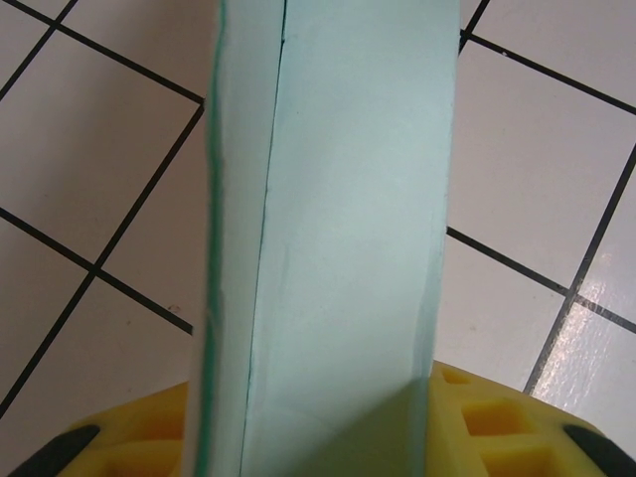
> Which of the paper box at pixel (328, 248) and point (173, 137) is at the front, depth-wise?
The paper box at pixel (328, 248)
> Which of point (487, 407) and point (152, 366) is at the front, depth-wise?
Point (487, 407)
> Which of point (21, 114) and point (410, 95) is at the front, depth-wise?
Point (410, 95)
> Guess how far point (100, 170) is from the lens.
0.198 m
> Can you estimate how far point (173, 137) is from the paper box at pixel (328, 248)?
0.159 m
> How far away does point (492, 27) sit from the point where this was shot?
0.206 m
